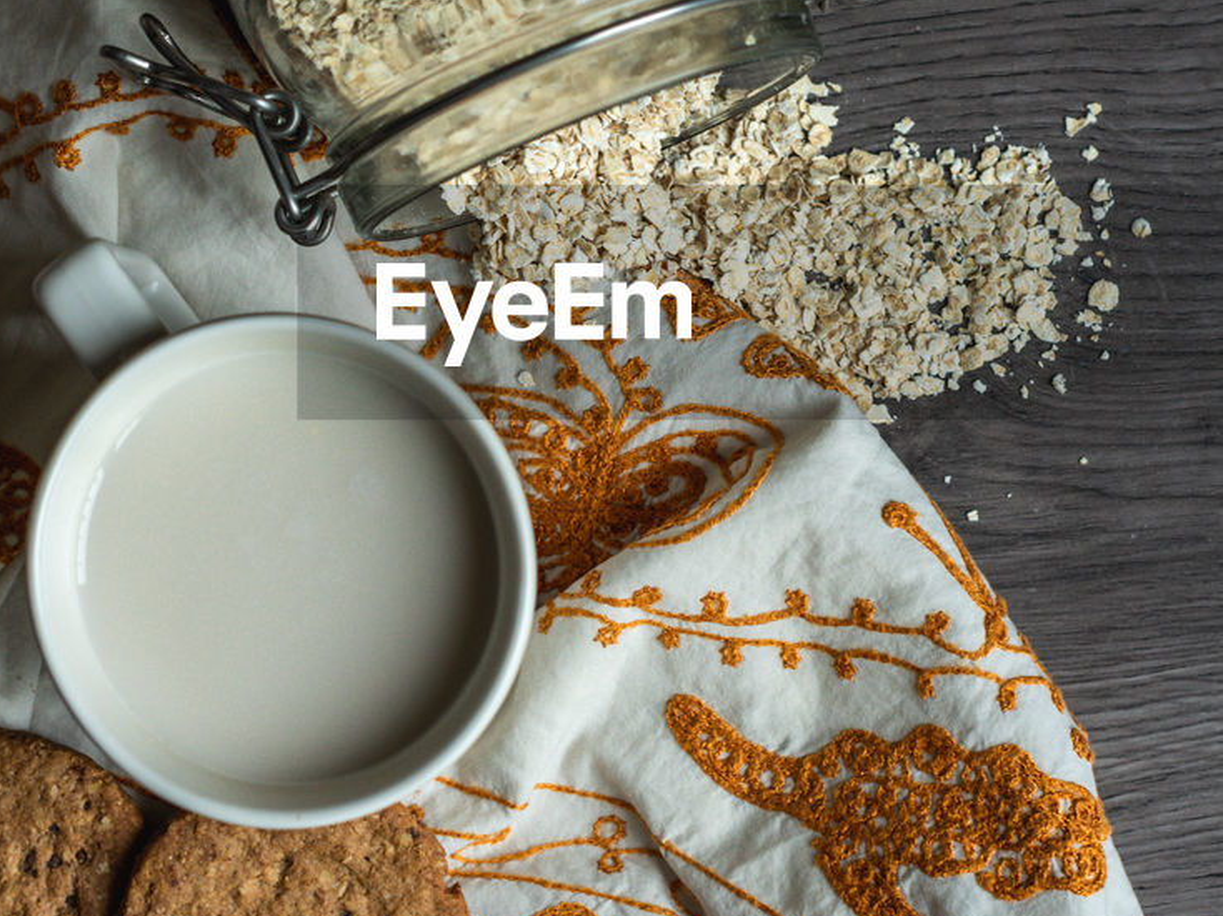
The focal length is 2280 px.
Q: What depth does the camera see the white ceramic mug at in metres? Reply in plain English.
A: The white ceramic mug lies at roughly 0.433m from the camera.
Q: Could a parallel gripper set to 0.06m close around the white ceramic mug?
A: No
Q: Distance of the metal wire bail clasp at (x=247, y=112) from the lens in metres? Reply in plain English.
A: Looking through the camera, the metal wire bail clasp at (x=247, y=112) is about 0.423m away.
